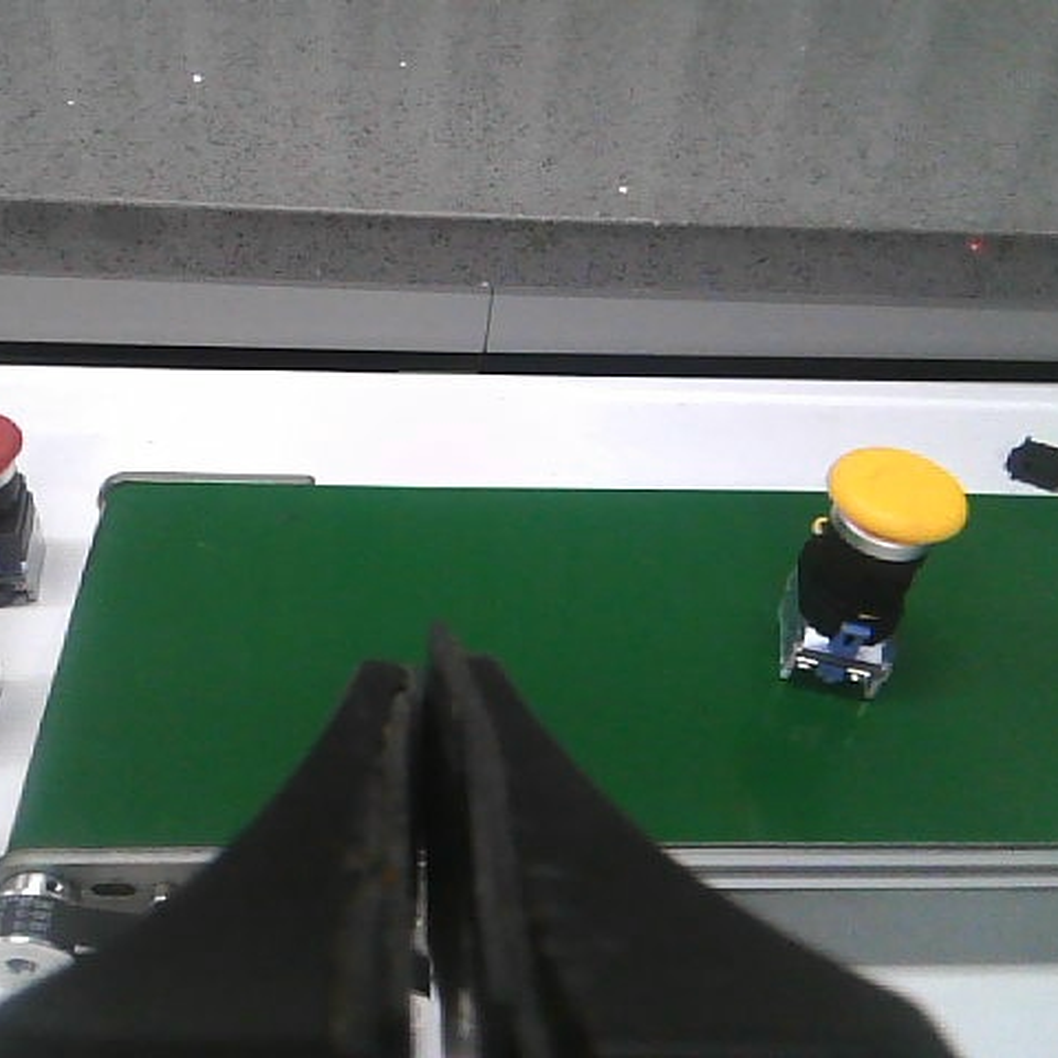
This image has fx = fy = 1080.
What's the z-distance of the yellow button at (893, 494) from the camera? 12.3 in
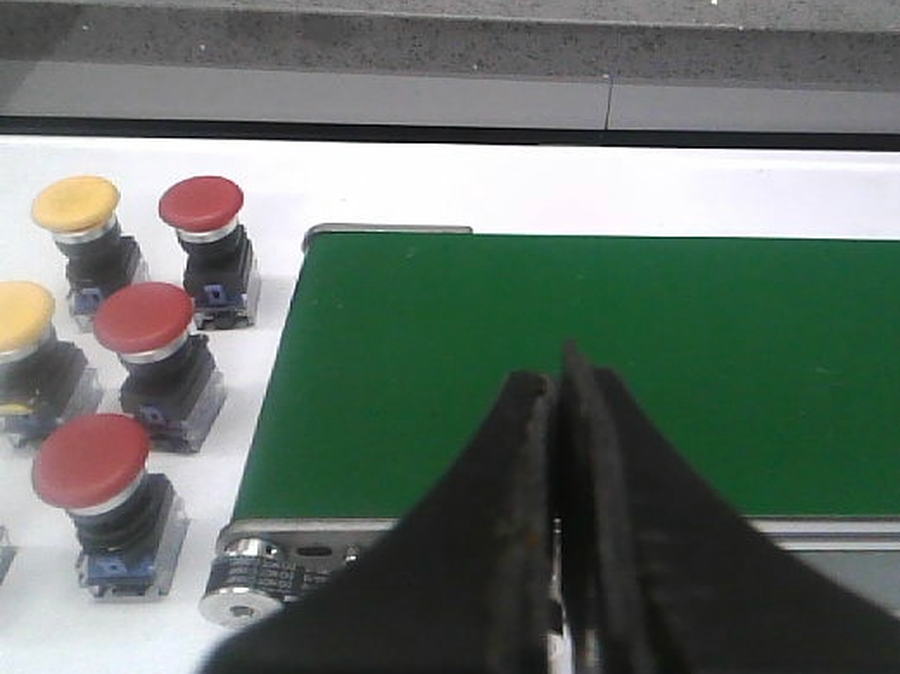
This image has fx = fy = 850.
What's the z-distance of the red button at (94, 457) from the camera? 12.0 in
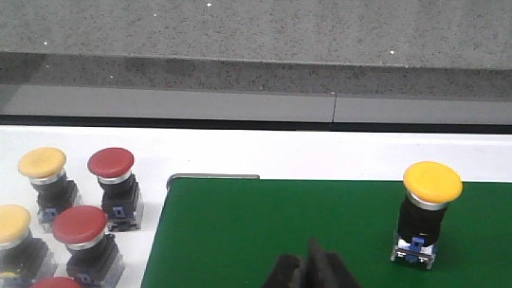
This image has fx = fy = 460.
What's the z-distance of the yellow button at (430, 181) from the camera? 11.9 in
